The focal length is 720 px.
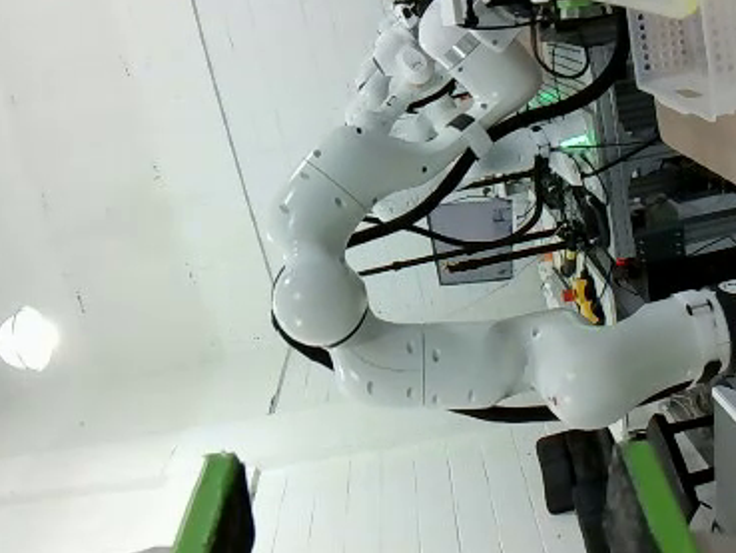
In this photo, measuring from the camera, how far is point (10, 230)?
4611 millimetres

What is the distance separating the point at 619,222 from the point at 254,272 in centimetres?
316.2

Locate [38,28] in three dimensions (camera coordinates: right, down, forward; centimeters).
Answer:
(-212.5, -158.2, 414.4)

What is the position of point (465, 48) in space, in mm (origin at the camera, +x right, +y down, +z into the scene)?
(120, -283, 865)

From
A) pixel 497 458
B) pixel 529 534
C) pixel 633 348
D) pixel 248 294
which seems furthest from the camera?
pixel 248 294

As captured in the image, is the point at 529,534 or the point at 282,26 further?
the point at 282,26

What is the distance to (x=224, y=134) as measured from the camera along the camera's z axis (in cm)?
444.2

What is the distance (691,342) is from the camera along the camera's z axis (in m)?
0.818

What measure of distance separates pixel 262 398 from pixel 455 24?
158.40 inches

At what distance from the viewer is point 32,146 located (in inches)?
173.93

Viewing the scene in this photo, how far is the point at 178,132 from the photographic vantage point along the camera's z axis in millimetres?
4427

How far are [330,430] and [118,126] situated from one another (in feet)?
7.616

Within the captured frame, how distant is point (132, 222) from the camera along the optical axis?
4.633 metres

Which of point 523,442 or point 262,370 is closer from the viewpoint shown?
point 523,442

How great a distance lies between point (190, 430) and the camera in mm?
4350

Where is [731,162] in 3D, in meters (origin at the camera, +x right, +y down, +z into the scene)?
(0.406, -0.128, 0.735)

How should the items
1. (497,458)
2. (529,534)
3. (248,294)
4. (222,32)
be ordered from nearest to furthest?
(529,534) < (497,458) < (222,32) < (248,294)

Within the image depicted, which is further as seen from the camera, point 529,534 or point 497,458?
point 497,458

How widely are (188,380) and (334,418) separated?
1.243 meters

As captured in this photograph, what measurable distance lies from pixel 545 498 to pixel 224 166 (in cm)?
277.2

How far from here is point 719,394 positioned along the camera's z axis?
1.089 m

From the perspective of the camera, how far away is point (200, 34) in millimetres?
4214

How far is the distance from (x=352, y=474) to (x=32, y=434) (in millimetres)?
2355
